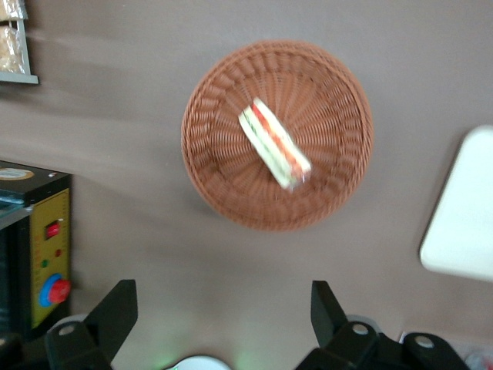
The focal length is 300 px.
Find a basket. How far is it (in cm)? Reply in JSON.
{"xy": [231, 193], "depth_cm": 51.9}
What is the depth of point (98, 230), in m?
0.57
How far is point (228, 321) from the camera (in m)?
0.63
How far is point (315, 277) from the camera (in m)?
0.59
